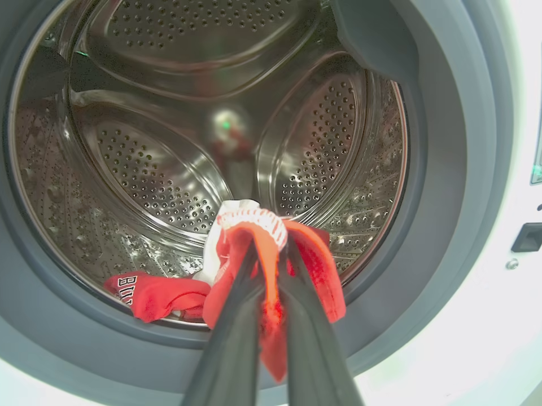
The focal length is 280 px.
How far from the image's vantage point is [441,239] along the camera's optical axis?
0.167 metres

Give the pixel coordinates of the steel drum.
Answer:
[158, 170]

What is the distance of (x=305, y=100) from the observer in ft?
1.339

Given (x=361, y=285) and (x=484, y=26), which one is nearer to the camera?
(x=484, y=26)

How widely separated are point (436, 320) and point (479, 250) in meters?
0.065

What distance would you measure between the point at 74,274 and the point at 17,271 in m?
0.051

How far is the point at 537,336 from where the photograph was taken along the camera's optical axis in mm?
189

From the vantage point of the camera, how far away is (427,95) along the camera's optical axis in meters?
0.138

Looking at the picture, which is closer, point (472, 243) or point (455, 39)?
point (455, 39)

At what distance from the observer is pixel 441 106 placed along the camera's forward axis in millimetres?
133

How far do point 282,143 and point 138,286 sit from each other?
0.962 ft

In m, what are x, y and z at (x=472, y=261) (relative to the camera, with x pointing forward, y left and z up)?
(0.161, -0.119, -0.035)

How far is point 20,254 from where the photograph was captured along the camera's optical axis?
18.7 centimetres

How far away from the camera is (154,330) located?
24.8 centimetres

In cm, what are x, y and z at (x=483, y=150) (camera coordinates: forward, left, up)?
(13.0, -10.3, 2.5)

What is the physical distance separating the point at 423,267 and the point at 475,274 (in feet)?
0.101

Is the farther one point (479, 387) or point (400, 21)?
point (479, 387)

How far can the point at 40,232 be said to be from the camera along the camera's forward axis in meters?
0.214

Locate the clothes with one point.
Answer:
(316, 271)
